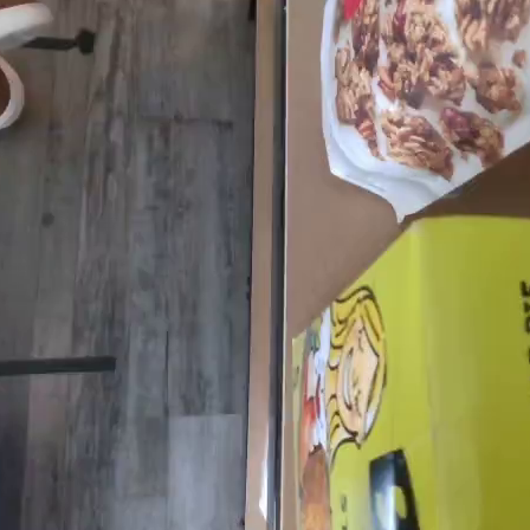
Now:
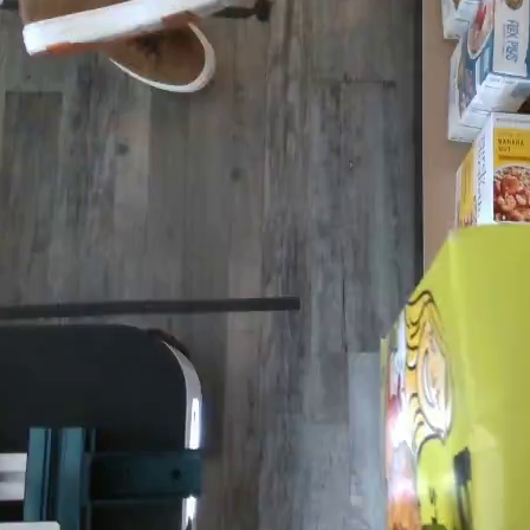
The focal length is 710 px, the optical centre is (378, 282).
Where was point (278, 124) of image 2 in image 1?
[98, 165]
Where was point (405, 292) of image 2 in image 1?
[237, 348]
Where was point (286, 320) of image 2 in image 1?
[99, 382]
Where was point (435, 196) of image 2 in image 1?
[265, 247]
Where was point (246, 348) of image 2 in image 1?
[51, 415]
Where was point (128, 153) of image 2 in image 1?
out of view
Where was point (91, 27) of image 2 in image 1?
out of view
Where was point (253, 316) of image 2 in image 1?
[61, 378]
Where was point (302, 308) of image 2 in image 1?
[117, 368]
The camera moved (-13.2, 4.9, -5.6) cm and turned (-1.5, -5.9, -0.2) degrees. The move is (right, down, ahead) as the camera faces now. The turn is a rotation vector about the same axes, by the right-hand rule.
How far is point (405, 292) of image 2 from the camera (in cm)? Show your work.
Same point in image 1: (237, 348)
Lens distortion: small
Corrected for the turn = (237, 348) rotated by (1.5, 5.9, 0.2) degrees = (312, 328)
Parallax in x = 312 - 405 = -93 px
Pixels from centre = 312 - 378 = -66 px
Depth = (focal length · move right - pixels from centre · move ahead) / parallax = (710 · (-13.2) - (-66) · (-5.6)) / (-93) = (-9372 - 369.6) / (-93) = -9741.6 / (-93) = 104.7 cm
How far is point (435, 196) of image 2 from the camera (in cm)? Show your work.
Same point in image 1: (265, 247)
Lens distortion: small
Corrected for the turn = (265, 247) rotated by (1.5, 5.9, 0.2) degrees = (339, 229)
Parallax in x = 339 - 435 = -96 px
Pixels from centre = 339 - 378 = -39 px
Depth = (focal length · move right - pixels from centre · move ahead) / parallax = (710 · (-13.2) - (-39) · (-5.6)) / (-96) = (-9372 - 218.4) / (-96) = -9590.4 / (-96) = 99.9 cm
